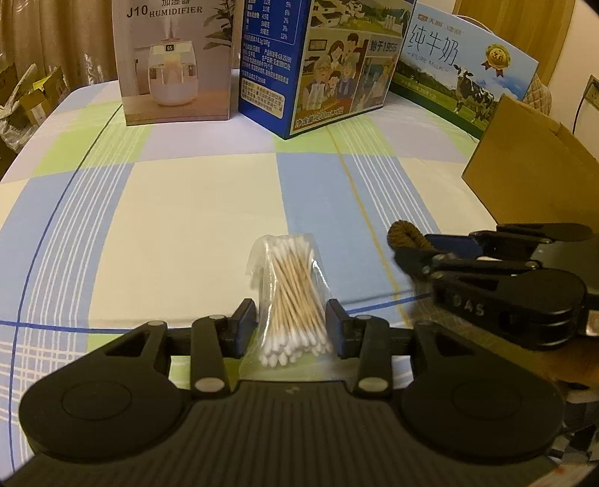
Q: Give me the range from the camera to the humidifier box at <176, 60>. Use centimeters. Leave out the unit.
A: 24
